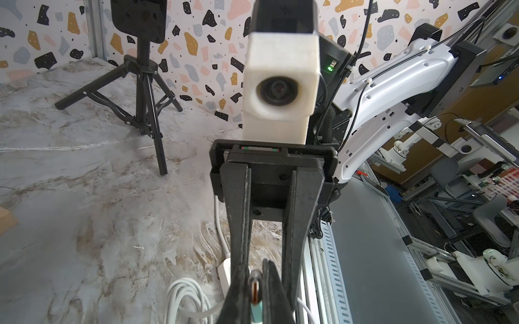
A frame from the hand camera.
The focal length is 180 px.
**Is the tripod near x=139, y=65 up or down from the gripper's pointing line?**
It's up.

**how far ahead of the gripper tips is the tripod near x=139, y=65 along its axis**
Something like 13.9 in.

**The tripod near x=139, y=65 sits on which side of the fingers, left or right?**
I'm going with left.

